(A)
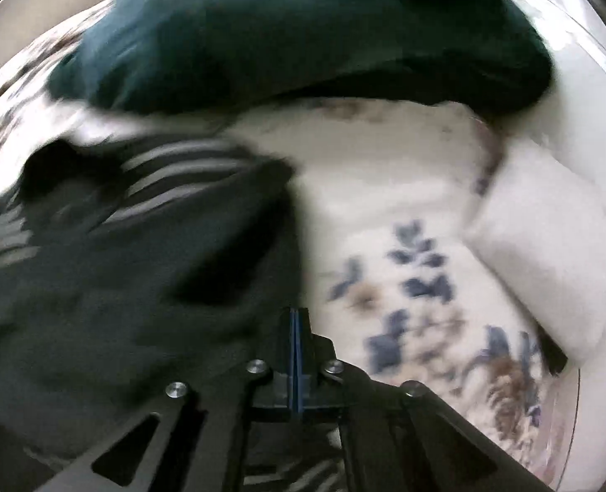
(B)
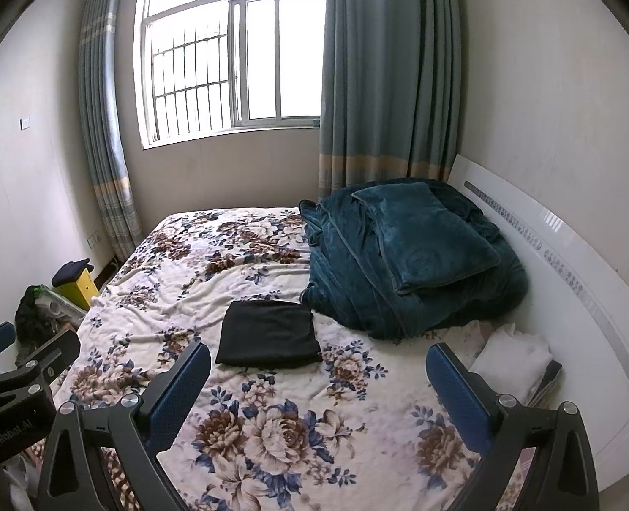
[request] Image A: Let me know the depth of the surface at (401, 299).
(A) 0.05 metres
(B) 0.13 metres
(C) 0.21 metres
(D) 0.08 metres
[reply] (C) 0.21 metres
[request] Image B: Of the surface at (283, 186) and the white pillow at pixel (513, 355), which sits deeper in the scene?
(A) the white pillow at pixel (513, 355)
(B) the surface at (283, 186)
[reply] (B) the surface at (283, 186)
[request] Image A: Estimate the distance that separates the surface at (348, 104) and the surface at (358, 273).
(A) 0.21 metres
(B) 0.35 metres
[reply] (A) 0.21 metres
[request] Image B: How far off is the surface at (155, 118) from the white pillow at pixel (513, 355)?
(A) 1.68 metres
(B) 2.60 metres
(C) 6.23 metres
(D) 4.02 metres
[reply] (B) 2.60 metres
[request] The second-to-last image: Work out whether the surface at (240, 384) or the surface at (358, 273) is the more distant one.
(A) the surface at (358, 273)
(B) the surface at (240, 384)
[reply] (A) the surface at (358, 273)
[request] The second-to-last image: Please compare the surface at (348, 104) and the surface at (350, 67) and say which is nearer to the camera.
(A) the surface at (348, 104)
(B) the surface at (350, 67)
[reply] (B) the surface at (350, 67)
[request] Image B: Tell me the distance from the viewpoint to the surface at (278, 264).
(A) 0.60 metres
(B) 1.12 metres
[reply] (B) 1.12 metres
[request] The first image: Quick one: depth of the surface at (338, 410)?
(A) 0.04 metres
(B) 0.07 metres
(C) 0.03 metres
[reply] (B) 0.07 metres
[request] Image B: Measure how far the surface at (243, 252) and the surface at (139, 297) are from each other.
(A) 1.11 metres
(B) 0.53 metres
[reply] (B) 0.53 metres
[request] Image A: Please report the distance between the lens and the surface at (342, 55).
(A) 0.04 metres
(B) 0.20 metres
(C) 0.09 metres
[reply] (B) 0.20 metres
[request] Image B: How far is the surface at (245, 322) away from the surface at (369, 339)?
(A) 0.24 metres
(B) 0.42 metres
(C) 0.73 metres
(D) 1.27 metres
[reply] (B) 0.42 metres
